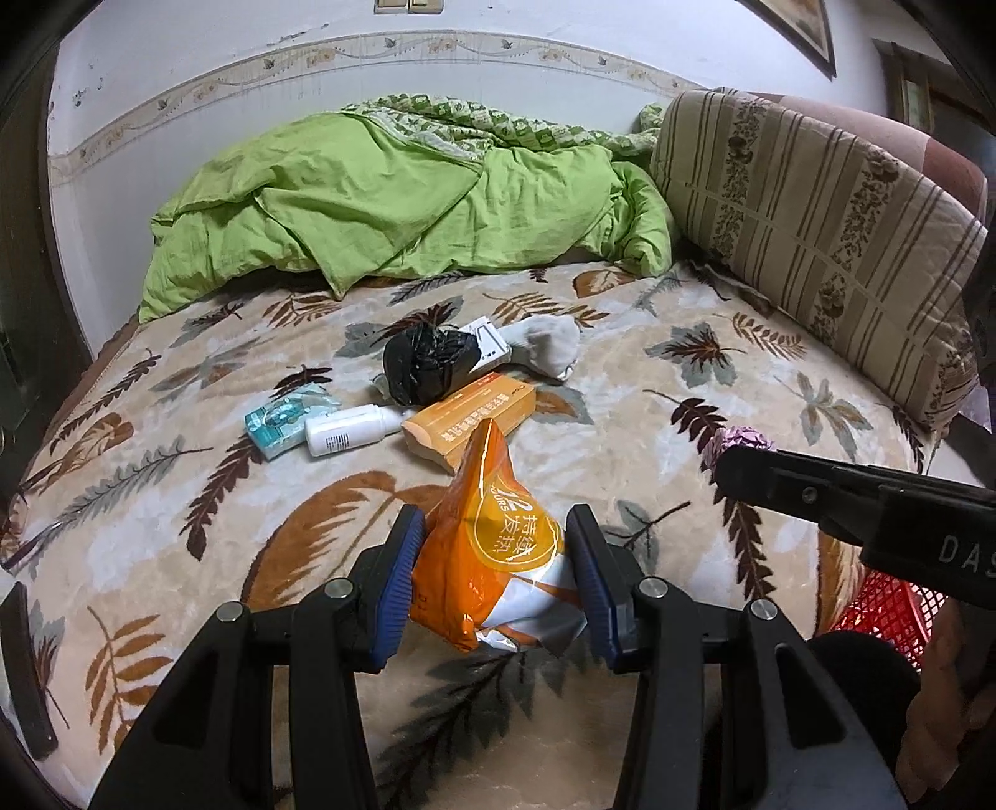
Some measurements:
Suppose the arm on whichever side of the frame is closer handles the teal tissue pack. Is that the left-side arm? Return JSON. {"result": "yes"}
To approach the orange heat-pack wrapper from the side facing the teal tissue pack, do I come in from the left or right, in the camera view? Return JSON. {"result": "left"}
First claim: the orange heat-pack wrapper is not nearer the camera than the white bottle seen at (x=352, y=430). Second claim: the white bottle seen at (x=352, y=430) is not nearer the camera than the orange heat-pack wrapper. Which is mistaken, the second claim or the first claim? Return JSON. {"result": "the first claim"}
